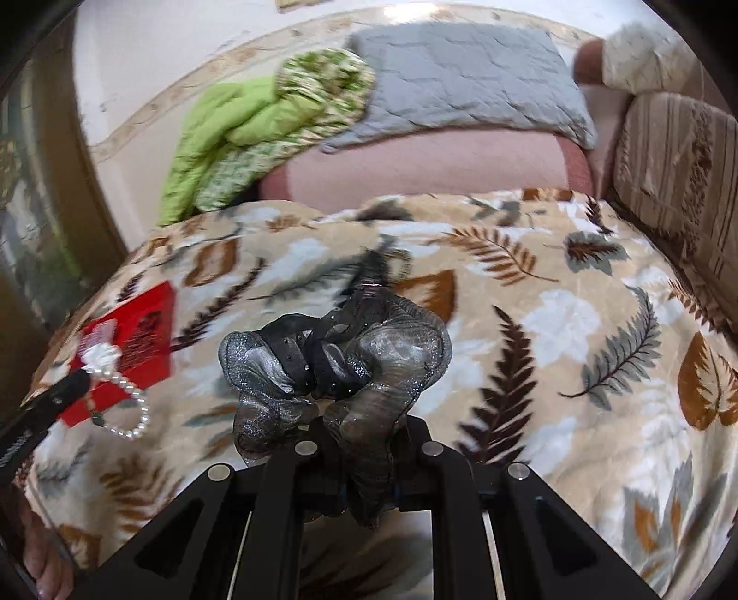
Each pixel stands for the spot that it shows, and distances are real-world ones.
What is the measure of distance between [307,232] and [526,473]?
18.48 inches

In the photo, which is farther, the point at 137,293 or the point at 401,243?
the point at 137,293

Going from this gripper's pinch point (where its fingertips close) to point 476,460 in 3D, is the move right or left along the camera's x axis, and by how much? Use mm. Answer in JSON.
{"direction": "right", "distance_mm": 79}

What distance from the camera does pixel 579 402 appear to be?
17.9cm

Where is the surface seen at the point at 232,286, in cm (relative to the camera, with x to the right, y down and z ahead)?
(-21.7, -5.5, 42.8)

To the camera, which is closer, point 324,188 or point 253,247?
point 253,247

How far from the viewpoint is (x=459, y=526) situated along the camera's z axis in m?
0.046

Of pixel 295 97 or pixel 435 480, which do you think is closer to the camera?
pixel 435 480

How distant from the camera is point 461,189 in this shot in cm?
50.5

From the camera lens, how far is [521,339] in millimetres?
249

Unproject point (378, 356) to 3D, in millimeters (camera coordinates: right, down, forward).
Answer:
(4, 11, 89)

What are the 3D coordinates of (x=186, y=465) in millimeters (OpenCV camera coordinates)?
(-160, 130, 193)

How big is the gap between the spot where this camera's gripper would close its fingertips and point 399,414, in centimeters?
4.7

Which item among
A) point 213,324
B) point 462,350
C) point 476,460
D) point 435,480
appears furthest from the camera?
point 213,324

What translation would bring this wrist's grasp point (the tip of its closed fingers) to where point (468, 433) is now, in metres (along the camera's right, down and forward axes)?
(0.079, 0.050, 0.065)

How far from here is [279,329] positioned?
0.369 feet

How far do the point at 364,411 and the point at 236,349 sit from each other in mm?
59

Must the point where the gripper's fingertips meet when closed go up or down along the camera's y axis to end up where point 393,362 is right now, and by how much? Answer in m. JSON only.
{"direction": "up", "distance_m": 0.023}

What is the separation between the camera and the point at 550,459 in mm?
147

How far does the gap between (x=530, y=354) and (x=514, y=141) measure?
0.502 m

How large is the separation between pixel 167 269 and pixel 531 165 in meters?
0.829

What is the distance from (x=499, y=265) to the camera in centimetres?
34.4

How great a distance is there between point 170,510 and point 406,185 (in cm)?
58.5

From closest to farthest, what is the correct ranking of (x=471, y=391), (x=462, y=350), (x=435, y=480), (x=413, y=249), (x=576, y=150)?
(x=435, y=480) < (x=471, y=391) < (x=462, y=350) < (x=413, y=249) < (x=576, y=150)

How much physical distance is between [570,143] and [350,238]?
1.913ft

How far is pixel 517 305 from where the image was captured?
28.4cm

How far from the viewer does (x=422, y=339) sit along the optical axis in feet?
0.301
